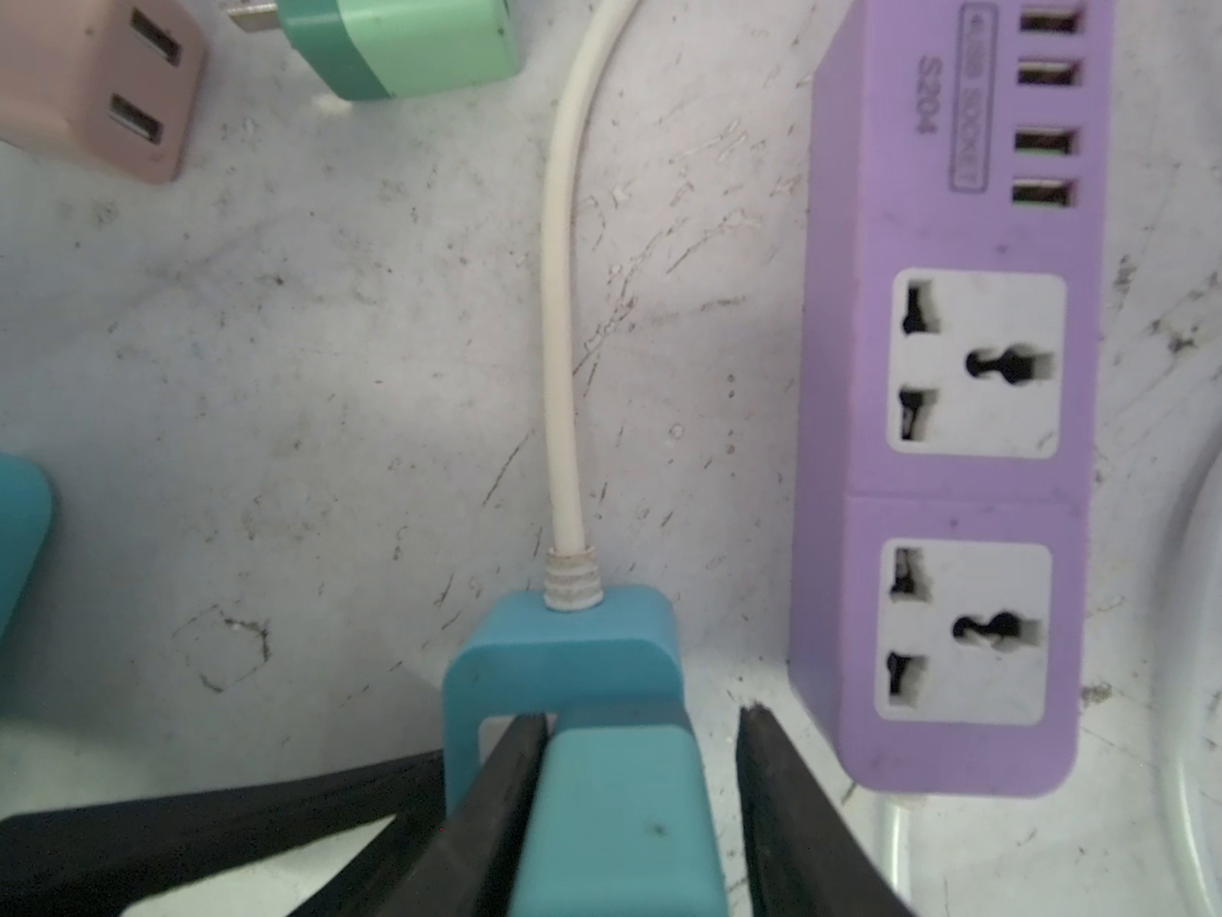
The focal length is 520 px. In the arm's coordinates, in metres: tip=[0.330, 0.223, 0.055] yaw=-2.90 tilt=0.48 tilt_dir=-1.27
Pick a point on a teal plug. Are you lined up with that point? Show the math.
Teal plug: pixel (622, 818)
Where the gripper would land: (632, 738)
Error right in the picture ≈ 0.000 m
Error up in the picture ≈ 0.002 m
Picture right, in the arm's axes = (cos(yaw), sin(yaw)) = (cos(-2.90), sin(-2.90)) = (-0.971, -0.239)
Picture up, in the arm's axes = (-sin(yaw), cos(yaw)) = (0.239, -0.971)
Move = error right × picture right + error up × picture up = 0.000 × (-0.971, -0.239) + 0.002 × (0.239, -0.971) = (0.000, -0.002) m
Target = tip + move = (0.330, 0.223) + (0.000, -0.002) = (0.330, 0.221) m
Length of the move = √(0.000² + (-0.002)²) = 0.002 m
Lined up (within 0.02 m)? 0.002 < 0.02, so yes
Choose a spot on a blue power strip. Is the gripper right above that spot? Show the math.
Blue power strip: pixel (560, 659)
Where the gripper would land: (632, 738)
Error right in the picture ≈ -0.015 m
Error up in the picture ≈ 0.011 m
Picture right, in the arm's axes = (cos(yaw), sin(yaw)) = (cos(-2.90), sin(-2.90)) = (-0.971, -0.239)
Picture up, in the arm's axes = (-sin(yaw), cos(yaw)) = (0.239, -0.971)
Move = error right × picture right + error up × picture up = -0.015 × (-0.971, -0.239) + 0.011 × (0.239, -0.971) = (0.017, -0.007) m
Target = tip + move = (0.330, 0.223) + (0.017, -0.007) = (0.347, 0.216) m
Length of the move = √(0.017² + (-0.007)²) = 0.018 m
Lined up (within 0.02 m)? 0.018 < 0.02, so yes
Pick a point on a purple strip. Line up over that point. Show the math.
Purple strip: pixel (946, 398)
Where the gripper would land: (632, 738)
Error right in the picture ≈ 0.062 m
Error up in the picture ≈ 0.058 m
Picture right, in the arm's axes = (cos(yaw), sin(yaw)) = (cos(-2.90), sin(-2.90)) = (-0.971, -0.239)
Picture up, in the arm's axes = (-sin(yaw), cos(yaw)) = (0.239, -0.971)
Move = error right × picture right + error up × picture up = 0.062 × (-0.971, -0.239) + 0.058 × (0.239, -0.971) = (-0.046, -0.071) m
Target = tip + move = (0.330, 0.223) + (-0.046, -0.071) = (0.284, 0.152) m
Length of the move = √((-0.046)² + (-0.071)²) = 0.085 m
Lined up already (within 0.02 m)? 0.085 ≥ 0.02, so no
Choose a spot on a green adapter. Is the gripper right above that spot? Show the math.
Green adapter: pixel (405, 48)
Where the gripper would land: (632, 738)
Error right in the picture ≈ -0.049 m
Error up in the picture ≈ 0.132 m
Picture right, in the arm's axes = (cos(yaw), sin(yaw)) = (cos(-2.90), sin(-2.90)) = (-0.971, -0.239)
Picture up, in the arm's axes = (-sin(yaw), cos(yaw)) = (0.239, -0.971)
Move = error right × picture right + error up × picture up = -0.049 × (-0.971, -0.239) + 0.132 × (0.239, -0.971) = (0.079, -0.116) m
Target = tip + move = (0.330, 0.223) + (0.079, -0.116) = (0.409, 0.107) m
Length of the move = √(0.079² + (-0.116)²) = 0.140 m
Lined up (within 0.02 m)? 0.140 ≥ 0.02, so no
